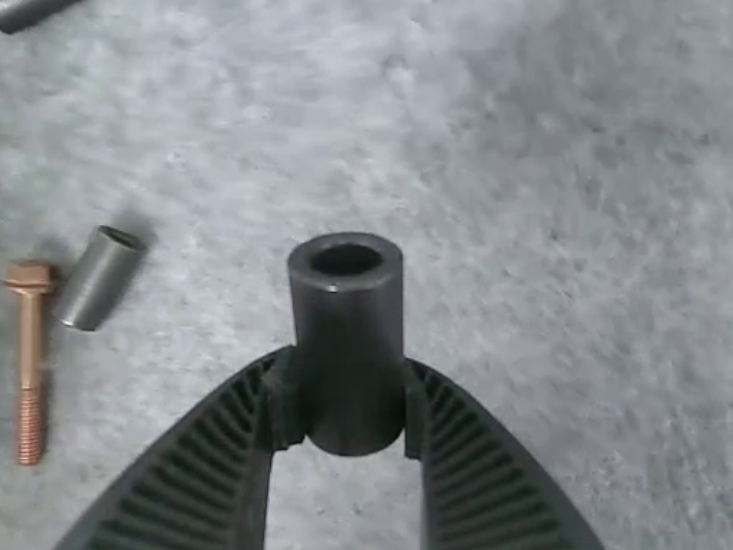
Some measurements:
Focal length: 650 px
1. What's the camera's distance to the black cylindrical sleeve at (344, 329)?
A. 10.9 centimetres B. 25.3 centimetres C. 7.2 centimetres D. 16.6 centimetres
A
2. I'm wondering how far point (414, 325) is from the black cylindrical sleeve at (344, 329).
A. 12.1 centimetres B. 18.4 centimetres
A
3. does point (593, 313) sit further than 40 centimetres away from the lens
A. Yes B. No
B
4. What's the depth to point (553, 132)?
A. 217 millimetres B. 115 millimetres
A
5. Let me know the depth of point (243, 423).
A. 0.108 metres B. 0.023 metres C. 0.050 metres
A
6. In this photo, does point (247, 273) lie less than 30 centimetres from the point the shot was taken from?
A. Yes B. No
A
